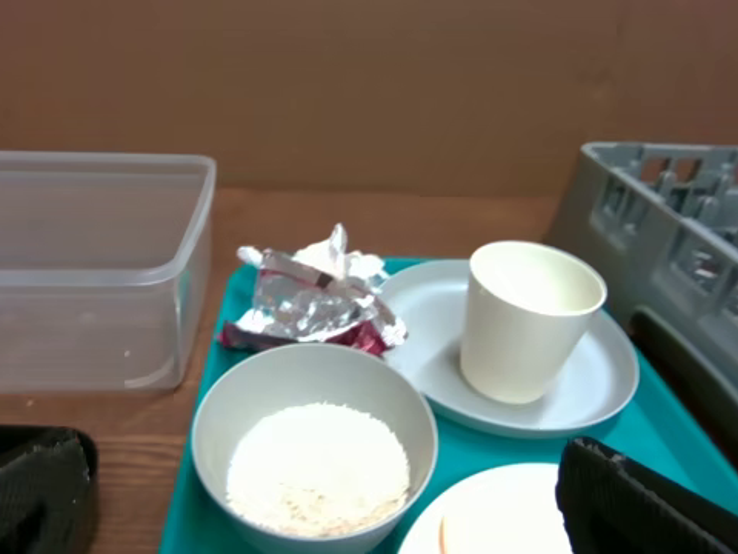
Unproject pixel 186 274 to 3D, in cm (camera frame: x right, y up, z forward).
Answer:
(-10.7, 0.1, 28.5)

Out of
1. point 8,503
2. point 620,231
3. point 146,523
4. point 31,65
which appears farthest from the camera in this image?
point 31,65

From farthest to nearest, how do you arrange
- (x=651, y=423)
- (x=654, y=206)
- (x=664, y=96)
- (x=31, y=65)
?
(x=664, y=96), (x=31, y=65), (x=654, y=206), (x=651, y=423)

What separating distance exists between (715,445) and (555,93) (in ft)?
1.334

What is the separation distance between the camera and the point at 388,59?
21.59 inches

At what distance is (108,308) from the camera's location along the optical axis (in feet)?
0.865

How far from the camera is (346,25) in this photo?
1.725 feet

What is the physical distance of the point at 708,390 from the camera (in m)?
0.339

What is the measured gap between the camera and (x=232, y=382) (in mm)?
271

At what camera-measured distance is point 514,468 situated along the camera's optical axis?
0.268 m

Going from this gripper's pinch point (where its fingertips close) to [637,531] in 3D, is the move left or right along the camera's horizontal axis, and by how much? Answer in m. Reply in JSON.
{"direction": "right", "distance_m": 0.050}

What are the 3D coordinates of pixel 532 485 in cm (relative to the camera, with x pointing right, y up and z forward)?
(8.5, -10.9, 26.9)

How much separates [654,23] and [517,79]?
0.147 meters

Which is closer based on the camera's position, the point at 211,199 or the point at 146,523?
the point at 146,523

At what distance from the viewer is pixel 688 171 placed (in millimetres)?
539

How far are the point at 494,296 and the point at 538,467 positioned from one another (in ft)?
0.304

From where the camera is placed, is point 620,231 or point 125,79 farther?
point 125,79

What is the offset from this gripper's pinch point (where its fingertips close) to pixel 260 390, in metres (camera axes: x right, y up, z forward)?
(-0.054, -0.032, 0.194)

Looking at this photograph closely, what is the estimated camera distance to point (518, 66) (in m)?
0.568

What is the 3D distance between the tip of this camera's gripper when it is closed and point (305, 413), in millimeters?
210

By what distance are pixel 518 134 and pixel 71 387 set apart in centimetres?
53.5

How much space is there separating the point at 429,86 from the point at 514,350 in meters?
0.374

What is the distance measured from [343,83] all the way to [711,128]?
44.3cm

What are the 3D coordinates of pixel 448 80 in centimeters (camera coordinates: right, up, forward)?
(8.7, 21.9, 56.7)

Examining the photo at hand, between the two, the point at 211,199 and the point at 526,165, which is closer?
the point at 211,199

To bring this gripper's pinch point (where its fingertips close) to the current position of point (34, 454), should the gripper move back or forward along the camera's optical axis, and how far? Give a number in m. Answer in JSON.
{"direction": "back", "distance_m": 0.020}

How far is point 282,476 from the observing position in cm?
26.3
